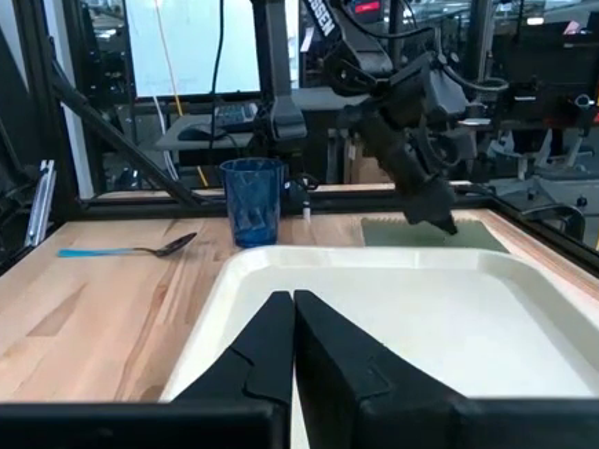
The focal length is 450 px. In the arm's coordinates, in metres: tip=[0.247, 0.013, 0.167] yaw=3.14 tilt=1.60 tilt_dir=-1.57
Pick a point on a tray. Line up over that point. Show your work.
Tray: pixel (521, 307)
Where the gripper would land: below the picture
Error right in the picture: about 0.256 m
Error up in the picture: about 0.305 m
Picture right, in the arm's axes = (cos(yaw), sin(yaw)) = (cos(3.14), sin(3.14)) = (-1.000, 0.002)
Picture up, in the arm's axes = (-sin(yaw), cos(yaw)) = (-0.002, -1.000)
Move = error right * picture right + error up * picture up = 0.256 * (-1.000, 0.002) + 0.305 * (-0.002, -1.000) = (-0.257, -0.304) m
New position = tip + move = (0.247, 0.013) + (-0.257, -0.304) = (-0.010, -0.291) m
Length of the move = sqrt((-0.257)^2 + (-0.304)^2) = 0.398 m
Lined up already (within 0.02 m)? 0.398 >= 0.02, so no
